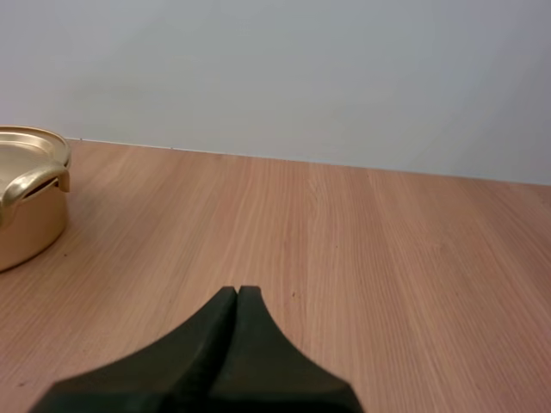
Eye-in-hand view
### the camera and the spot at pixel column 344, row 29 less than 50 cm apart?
yes

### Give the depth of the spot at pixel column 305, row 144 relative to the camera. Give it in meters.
0.47 m or so.

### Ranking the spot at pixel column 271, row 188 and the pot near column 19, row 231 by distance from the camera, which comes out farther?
The spot at pixel column 271, row 188 is the farther one.

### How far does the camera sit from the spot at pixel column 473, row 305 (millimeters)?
286 mm from the camera.

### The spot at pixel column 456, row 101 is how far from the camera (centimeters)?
The spot at pixel column 456, row 101 sits about 42 cm away.

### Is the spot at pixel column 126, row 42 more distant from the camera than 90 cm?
no

